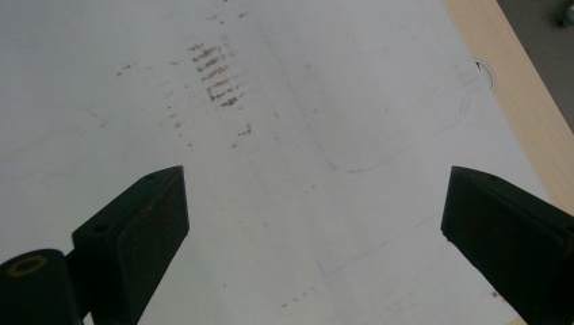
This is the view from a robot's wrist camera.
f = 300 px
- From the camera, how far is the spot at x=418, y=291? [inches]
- Approximately 11.1 in.
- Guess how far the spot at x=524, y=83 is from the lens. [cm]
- I'd say 35.0 cm.
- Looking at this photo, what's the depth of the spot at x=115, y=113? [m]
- Maybe 0.277 m.
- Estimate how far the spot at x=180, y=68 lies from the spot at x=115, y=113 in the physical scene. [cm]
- Estimated: 7.5 cm.
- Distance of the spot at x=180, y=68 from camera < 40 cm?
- yep
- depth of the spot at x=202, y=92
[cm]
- About 28.8 cm from the camera.
